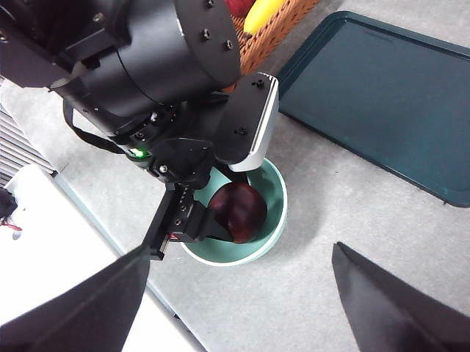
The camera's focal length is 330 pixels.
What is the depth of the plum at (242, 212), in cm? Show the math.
Real size ≈ 5.3 cm
Opposite edges: (221, 187), (257, 231)
Size in pixels = √((257 − 221)² + (231 − 187)²) = 57 px
Distance from the camera = focal length × real size / size in pixels = 330 × 5.3 / 57 = 30.7 cm
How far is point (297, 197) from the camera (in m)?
0.36
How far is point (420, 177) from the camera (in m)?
0.32
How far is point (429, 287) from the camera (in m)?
0.29
